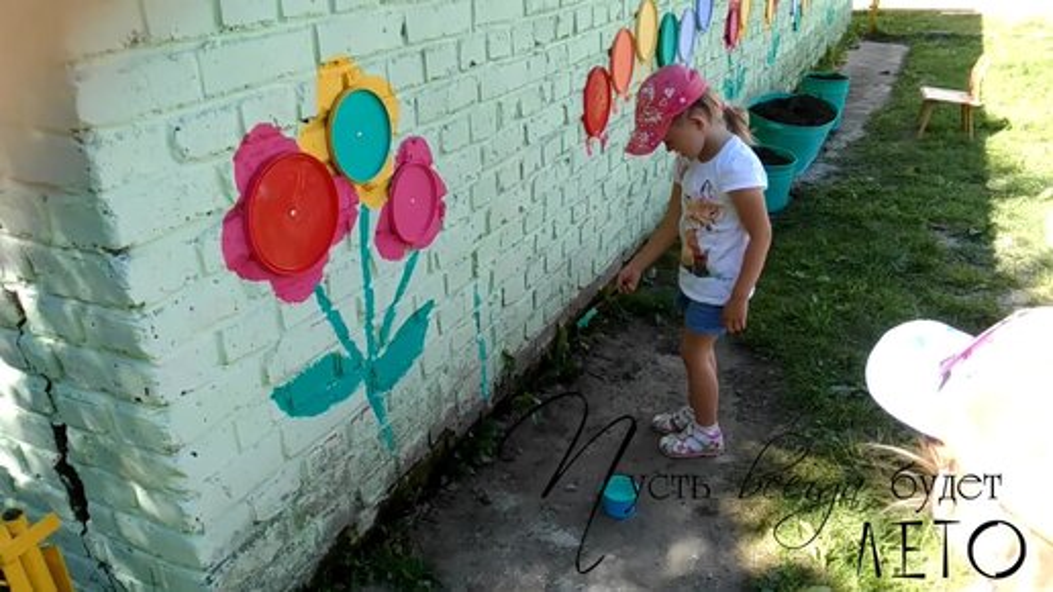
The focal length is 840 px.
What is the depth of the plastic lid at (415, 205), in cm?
251.8
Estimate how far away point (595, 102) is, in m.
3.678
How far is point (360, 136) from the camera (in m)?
2.223
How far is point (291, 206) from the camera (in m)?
2.029
